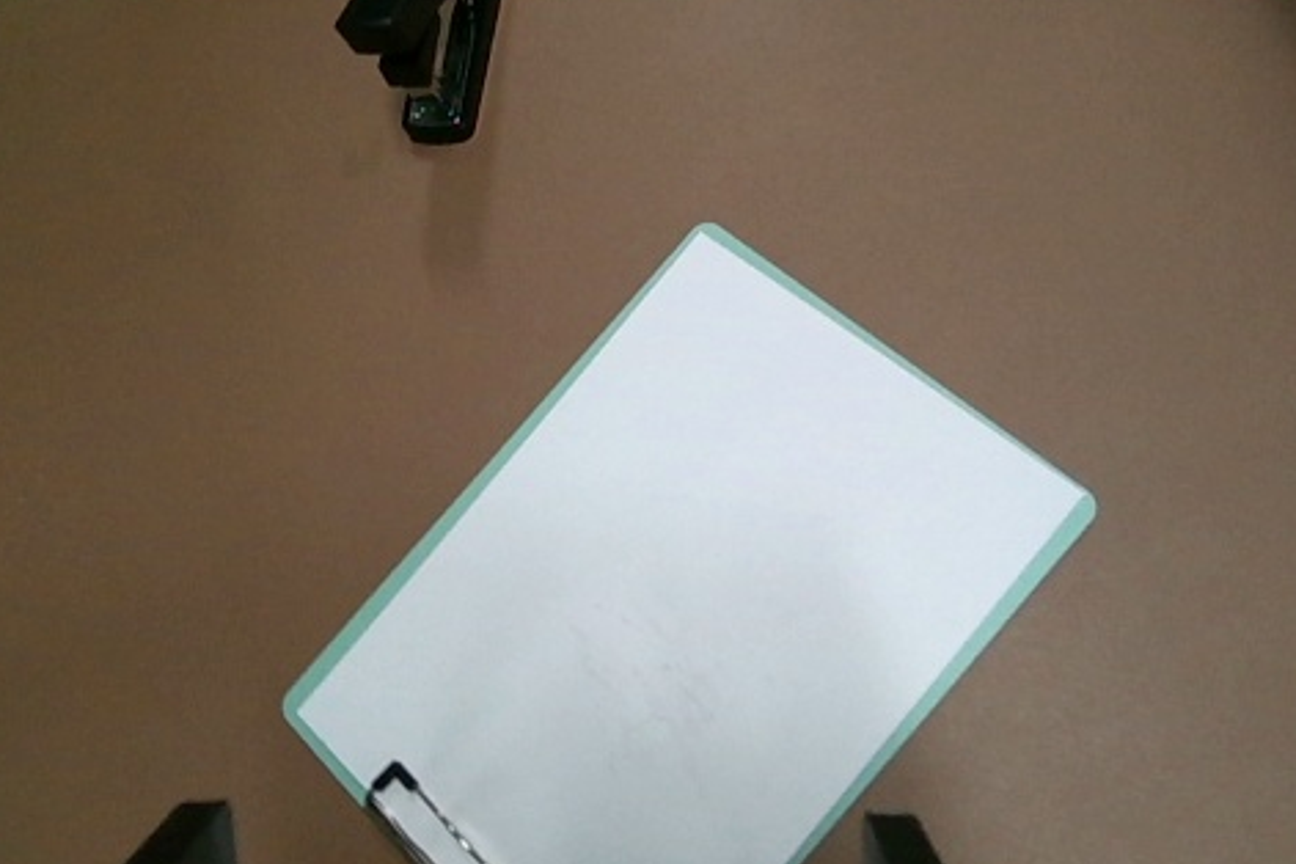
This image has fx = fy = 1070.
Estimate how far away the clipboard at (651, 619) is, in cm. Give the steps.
Actual size ~ 22.0 cm
Opposite edges: (483, 474), (858, 797)
Size in pixels = sqrt((858 - 483)**2 + (797 - 474)**2) = 495 px
Distance from the camera = focal length * actual size / size in pixels = 1070 * 22.0 / 495 = 47.6 cm
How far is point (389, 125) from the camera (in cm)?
57.8
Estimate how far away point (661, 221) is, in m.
0.52
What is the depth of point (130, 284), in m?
0.59
